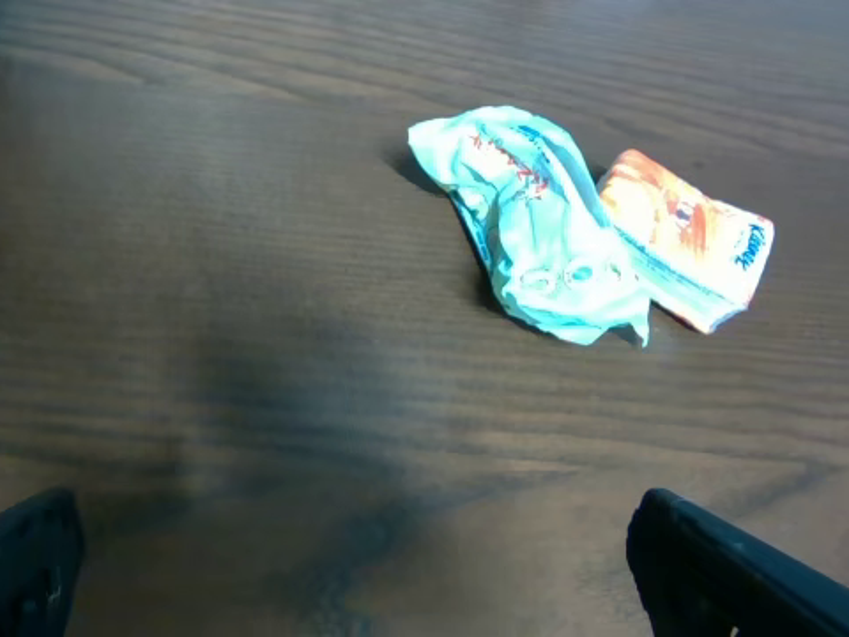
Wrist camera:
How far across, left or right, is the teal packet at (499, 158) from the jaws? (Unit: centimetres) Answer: Roughly 6.0 centimetres right for the teal packet at (499, 158).
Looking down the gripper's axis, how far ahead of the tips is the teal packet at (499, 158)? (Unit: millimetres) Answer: The teal packet at (499, 158): 159 millimetres.
